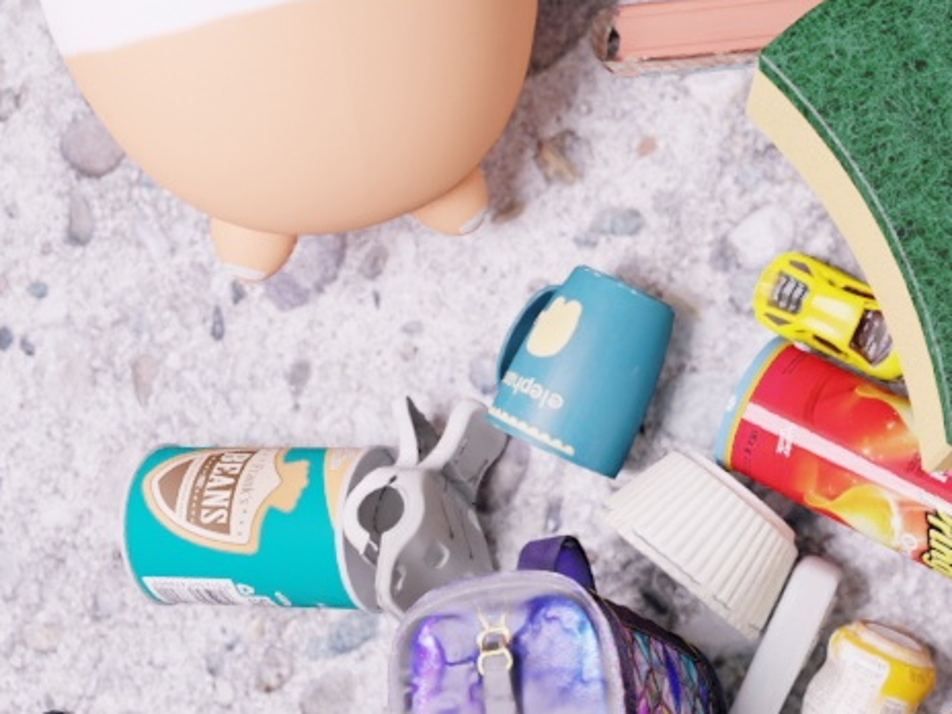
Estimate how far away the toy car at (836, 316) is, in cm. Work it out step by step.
Edges: (752, 297), (900, 366)
True span ~ 9.1 cm
Apparent span = sqrt((900 - 752)**2 + (366 - 297)**2) = 163 px
Focal length ~ 1880 px
Depth = focal length * true span / apparent span = 1880 * 9.1 / 163 = 105.0 cm
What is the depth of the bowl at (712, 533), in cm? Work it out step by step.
Edges: (619, 486), (774, 609)
True span ~ 11.0 cm
Apparent span = sqrt((774 - 619)**2 + (609 - 486)**2) = 198 px
Depth = focal length * true span / apparent span = 1880 * 11.0 / 198 = 104.4 cm
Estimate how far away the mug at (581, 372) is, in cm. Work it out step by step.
Edges: (618, 278), (540, 449)
True span ~ 10.8 cm
Apparent span = sqrt((618 - 540)**2 + (449 - 278)**2) = 188 px
Depth = focal length * true span / apparent span = 1880 * 10.8 / 188 = 108.0 cm
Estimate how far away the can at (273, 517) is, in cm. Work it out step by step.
Edges: (129, 567), (369, 572)
True span ~ 14.3 cm
Apparent span = sqrt((369 - 129)**2 + (572 - 567)**2) = 240 px
Depth = focal length * true span / apparent span = 1880 * 14.3 / 240 = 112.0 cm
